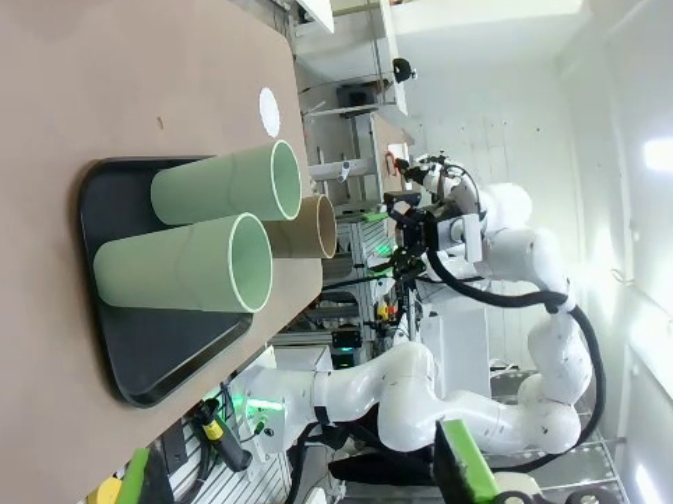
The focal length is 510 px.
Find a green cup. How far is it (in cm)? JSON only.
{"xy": [253, 180], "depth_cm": 51.8}
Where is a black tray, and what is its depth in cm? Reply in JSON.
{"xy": [154, 348], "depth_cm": 56.0}
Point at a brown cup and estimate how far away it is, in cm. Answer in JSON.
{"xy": [306, 236], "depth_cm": 70.9}
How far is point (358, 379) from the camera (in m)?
1.023
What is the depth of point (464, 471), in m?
0.106
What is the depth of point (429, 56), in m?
4.488
